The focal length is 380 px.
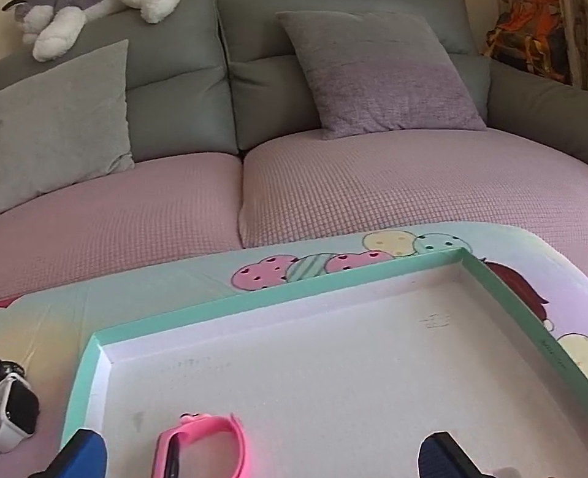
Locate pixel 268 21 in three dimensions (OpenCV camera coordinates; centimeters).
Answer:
(-5.4, -60.5, 91.1)

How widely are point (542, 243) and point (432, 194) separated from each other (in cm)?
16.6

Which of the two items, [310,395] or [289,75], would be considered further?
[289,75]

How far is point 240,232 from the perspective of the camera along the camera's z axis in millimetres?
517

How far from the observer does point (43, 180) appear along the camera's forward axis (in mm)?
722

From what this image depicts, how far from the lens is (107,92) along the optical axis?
0.790 metres

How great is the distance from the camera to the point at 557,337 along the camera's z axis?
219 mm

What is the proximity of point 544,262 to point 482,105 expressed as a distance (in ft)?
2.780

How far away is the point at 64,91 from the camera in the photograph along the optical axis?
76.3 cm

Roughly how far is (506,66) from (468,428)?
1225mm

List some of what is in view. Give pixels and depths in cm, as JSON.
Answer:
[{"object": "sofa", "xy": [376, 185], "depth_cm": 51.0}, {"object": "pink watch", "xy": [201, 470], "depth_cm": 16.8}, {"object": "teal-rimmed tray", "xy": [553, 356], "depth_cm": 18.5}]

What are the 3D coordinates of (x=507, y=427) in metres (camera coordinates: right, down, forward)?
(0.125, 0.097, 0.169)

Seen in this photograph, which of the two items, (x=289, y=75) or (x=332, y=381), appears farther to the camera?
(x=289, y=75)

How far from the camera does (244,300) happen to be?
257 mm

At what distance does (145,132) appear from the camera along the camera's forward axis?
0.862m

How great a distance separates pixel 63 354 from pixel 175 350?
109mm

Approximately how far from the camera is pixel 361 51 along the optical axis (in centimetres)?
79.2
